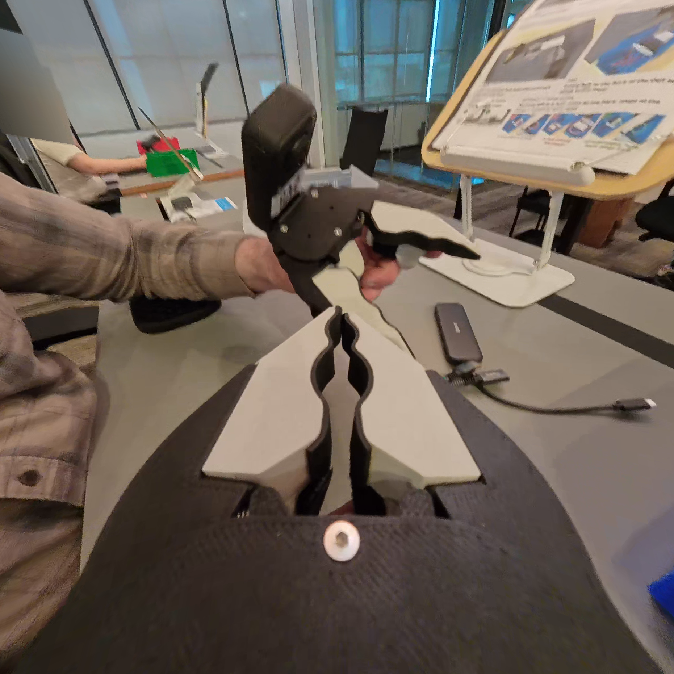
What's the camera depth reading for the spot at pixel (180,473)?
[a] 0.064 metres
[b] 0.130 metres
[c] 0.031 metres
[a] 0.064 metres

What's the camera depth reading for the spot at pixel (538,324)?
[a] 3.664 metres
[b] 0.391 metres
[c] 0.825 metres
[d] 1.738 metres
[b] 0.391 metres

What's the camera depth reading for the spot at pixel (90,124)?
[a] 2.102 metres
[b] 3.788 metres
[b] 3.788 metres

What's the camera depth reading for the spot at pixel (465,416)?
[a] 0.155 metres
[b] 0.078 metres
[b] 0.078 metres

